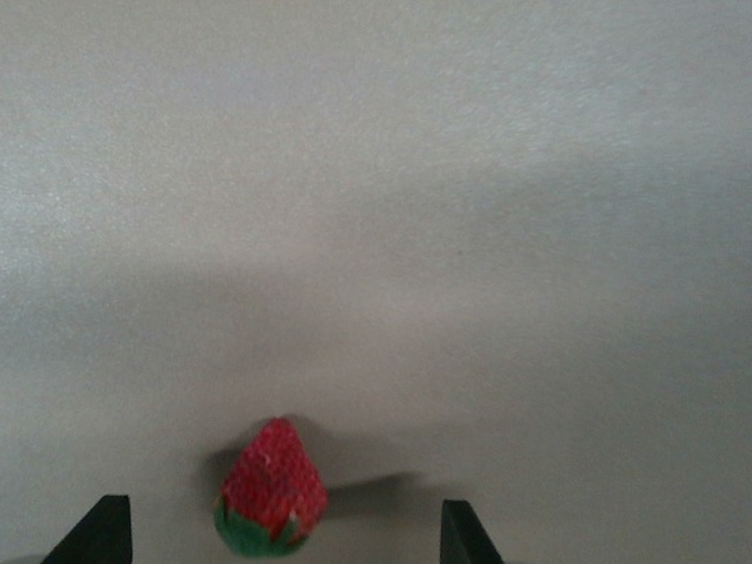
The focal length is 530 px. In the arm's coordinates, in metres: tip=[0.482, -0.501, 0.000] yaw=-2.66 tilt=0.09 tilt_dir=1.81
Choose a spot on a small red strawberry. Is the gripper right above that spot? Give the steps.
Small red strawberry: at (271, 503)
Going straight down, the gripper lands at: (287, 532)
Gap right in the picture ≈ -0.002 m
Gap up in the picture ≈ 0.017 m
Picture right, in the arm's axes = (cos(yaw), sin(yaw)) = (cos(-2.66), sin(-2.66)) = (-0.886, -0.463)
Picture up, in the arm's axes = (-sin(yaw), cos(yaw)) = (0.463, -0.886)
Move = gap right * picture right + gap up * picture up = -0.002 * (-0.886, -0.463) + 0.017 * (0.463, -0.886) = (0.010, -0.014) m
New position = tip + move = (0.482, -0.501) + (0.010, -0.014) = (0.492, -0.515) m
Distance to move = sqrt(0.010^2 + (-0.014)^2) = 0.017 m
Lined up (within 0.02 m)? 0.017 < 0.02, so yes
